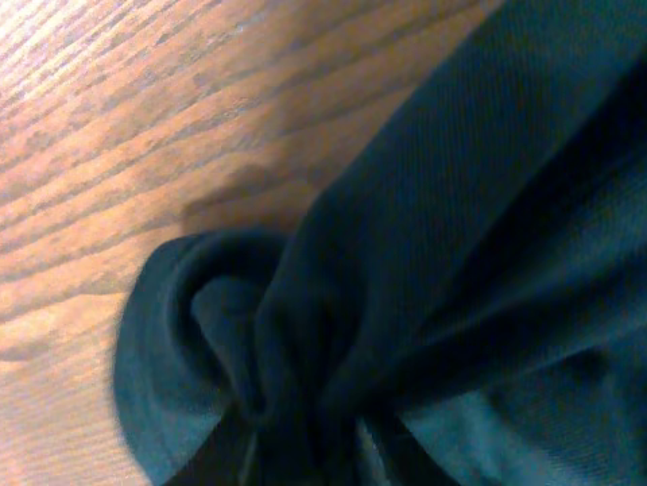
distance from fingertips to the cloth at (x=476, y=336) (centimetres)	5.4
